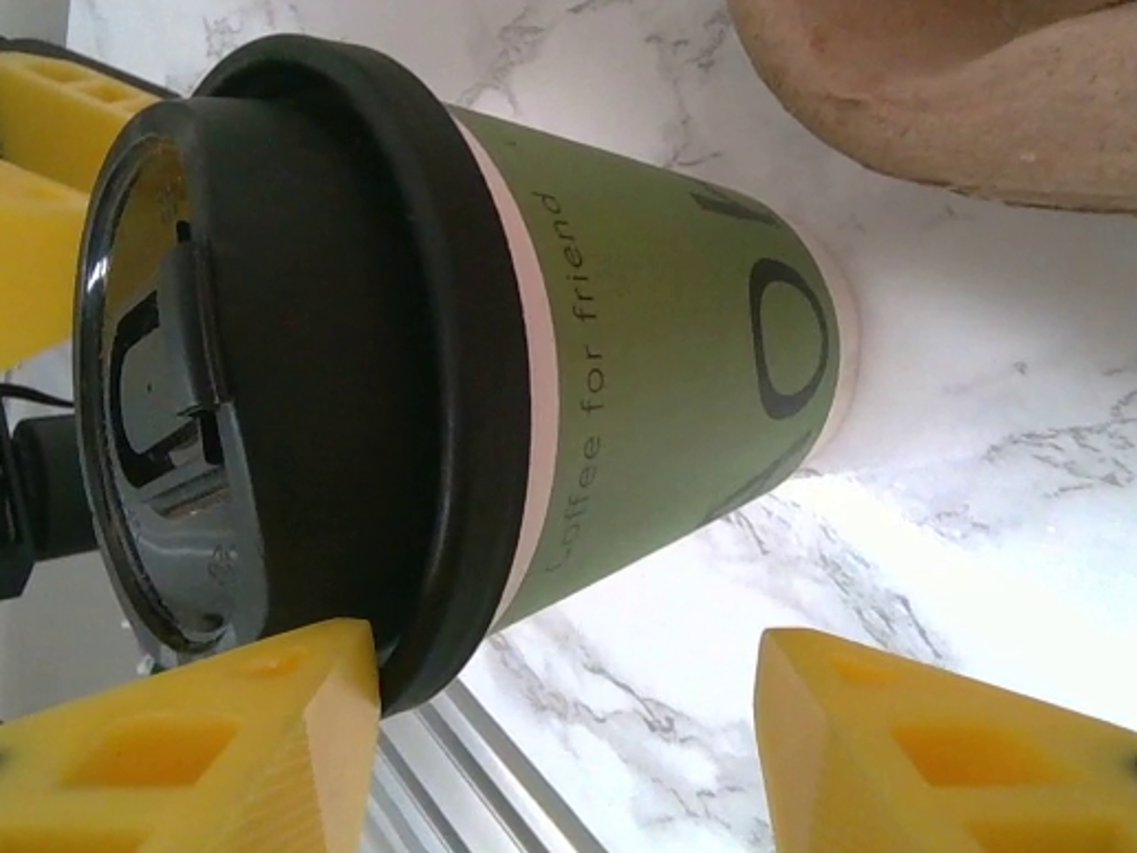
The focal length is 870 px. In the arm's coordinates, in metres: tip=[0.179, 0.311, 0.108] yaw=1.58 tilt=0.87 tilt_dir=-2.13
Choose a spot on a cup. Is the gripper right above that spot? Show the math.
Cup: at (677, 369)
Going straight down, the gripper lands at: (939, 523)
Error right in the picture ≈ -0.005 m
Error up in the picture ≈ 0.031 m
Picture right, in the arm's axes = (cos(yaw), sin(yaw)) = (cos(1.58), sin(1.58)) = (-0.009, 1.000)
Picture up, in the arm's axes = (-sin(yaw), cos(yaw)) = (-1.000, -0.009)
Move = error right × picture right + error up × picture up = -0.005 × (-0.009, 1.000) + 0.031 × (-1.000, -0.009) = (-0.031, -0.005) m
Goal = tip + move = (0.179, 0.311) + (-0.031, -0.005) = (0.148, 0.306) m
Length of the move = √((-0.031)² + (-0.005)²) = 0.031 m
Lined up (within 0.02 m)? 0.031 ≥ 0.02, so no
